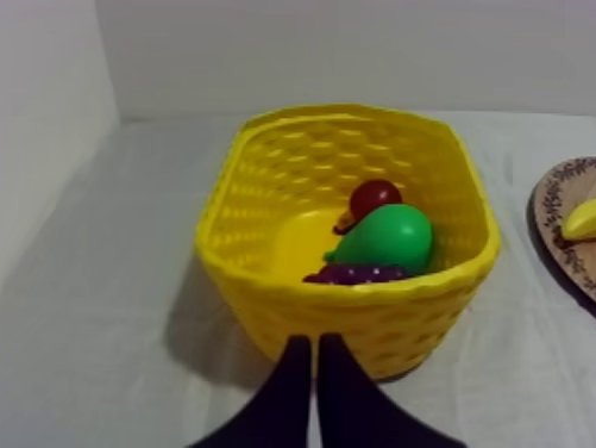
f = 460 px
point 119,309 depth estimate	37 centimeters.
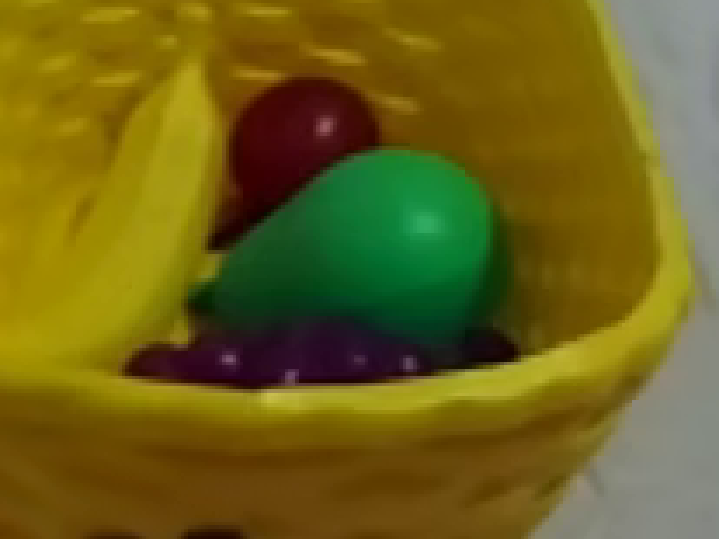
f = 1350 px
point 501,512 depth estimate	27 centimeters.
